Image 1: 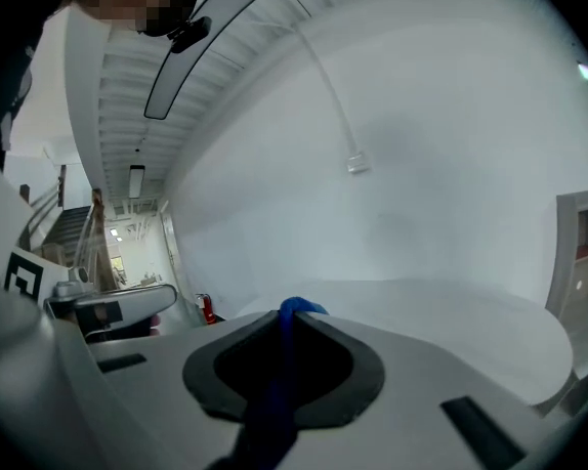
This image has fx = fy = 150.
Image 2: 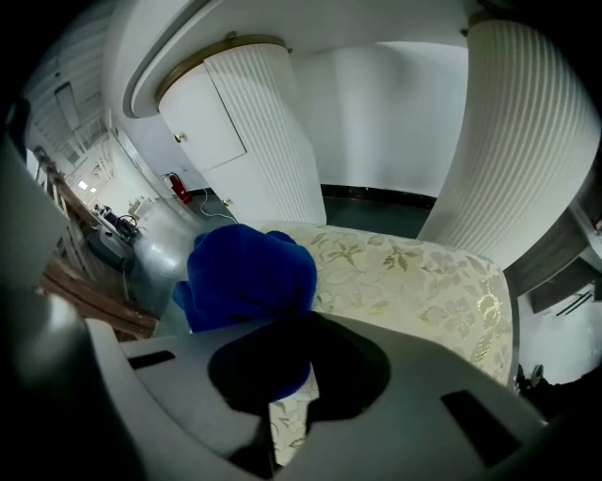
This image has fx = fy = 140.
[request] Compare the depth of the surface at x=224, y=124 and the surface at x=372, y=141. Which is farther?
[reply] surface at x=372, y=141
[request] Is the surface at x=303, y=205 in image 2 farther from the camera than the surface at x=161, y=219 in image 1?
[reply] no
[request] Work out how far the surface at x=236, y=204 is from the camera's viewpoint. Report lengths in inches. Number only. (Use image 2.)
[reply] 16.7
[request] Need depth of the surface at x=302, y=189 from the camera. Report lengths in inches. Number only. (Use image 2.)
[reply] 17.8
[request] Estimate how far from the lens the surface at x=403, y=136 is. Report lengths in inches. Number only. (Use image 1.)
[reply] 20.7
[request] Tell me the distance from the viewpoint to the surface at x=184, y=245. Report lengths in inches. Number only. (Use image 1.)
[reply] 87.9
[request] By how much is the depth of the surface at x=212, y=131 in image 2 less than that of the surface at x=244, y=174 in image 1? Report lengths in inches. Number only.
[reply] 34.2
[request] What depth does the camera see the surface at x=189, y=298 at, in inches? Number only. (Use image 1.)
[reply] 109.8
